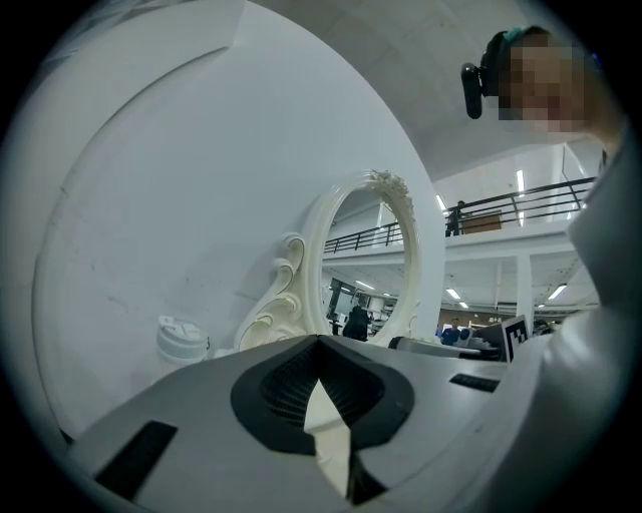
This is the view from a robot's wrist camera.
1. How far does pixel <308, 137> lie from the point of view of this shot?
about 17.1 inches
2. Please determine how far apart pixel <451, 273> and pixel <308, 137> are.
about 179.2 inches
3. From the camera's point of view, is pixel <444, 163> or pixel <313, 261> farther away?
pixel <444, 163>
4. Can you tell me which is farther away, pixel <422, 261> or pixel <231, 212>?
pixel <422, 261>
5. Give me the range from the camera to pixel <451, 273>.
about 127.0 inches
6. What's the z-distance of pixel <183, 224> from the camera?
about 10.0 inches
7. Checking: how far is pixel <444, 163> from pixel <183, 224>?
about 218.8 inches
